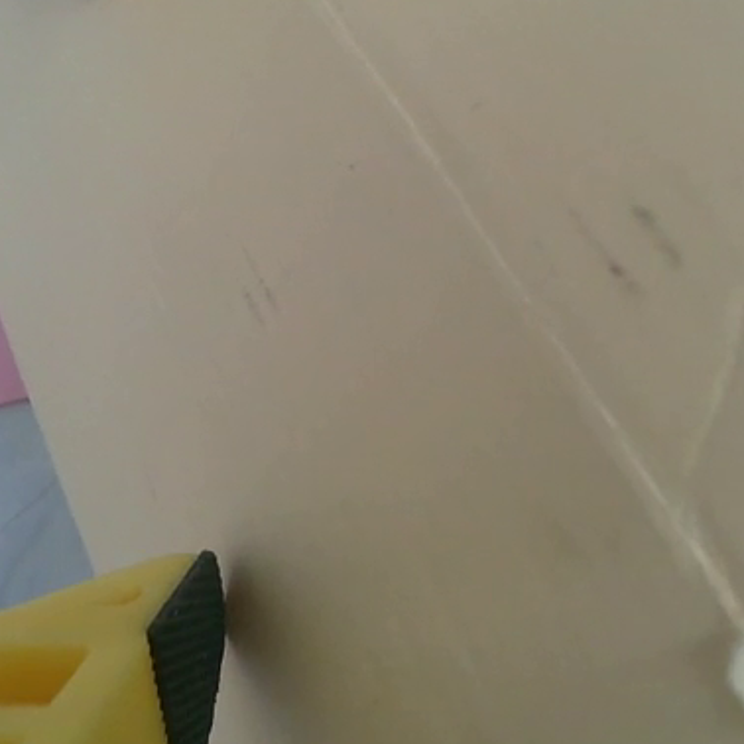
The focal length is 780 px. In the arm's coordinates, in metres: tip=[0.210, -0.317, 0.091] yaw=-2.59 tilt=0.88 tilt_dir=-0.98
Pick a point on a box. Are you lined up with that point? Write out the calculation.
Box: pixel (516, 321)
Spot straight below the gripper: (393, 596)
Offset right in the picture ~ 0.013 m
Offset up in the picture ~ 0.019 m
Picture right, in the arm's axes = (cos(yaw), sin(yaw)) = (cos(-2.59), sin(-2.59)) = (-0.852, -0.524)
Picture up, in the arm's axes = (-sin(yaw), cos(yaw)) = (0.524, -0.852)
Move = offset right * picture right + offset up * picture up = 0.013 * (-0.852, -0.524) + 0.019 * (0.524, -0.852) = (-0.001, -0.023) m
New position = tip + move = (0.210, -0.317) + (-0.001, -0.023) = (0.209, -0.340) m
Distance to move = sqrt((-0.001)**2 + (-0.023)**2) = 0.023 m
Lined up (within 0.02 m)? 0.023 >= 0.02, so no
